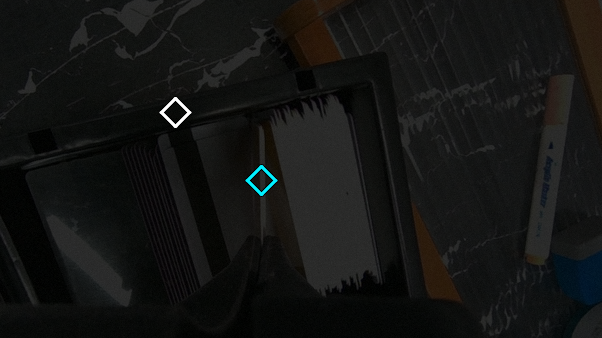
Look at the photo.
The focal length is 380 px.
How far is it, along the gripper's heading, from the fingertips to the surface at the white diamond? 2.3 cm
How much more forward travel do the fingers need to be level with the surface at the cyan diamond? 3.6 cm
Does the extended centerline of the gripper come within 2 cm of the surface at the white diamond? Nope
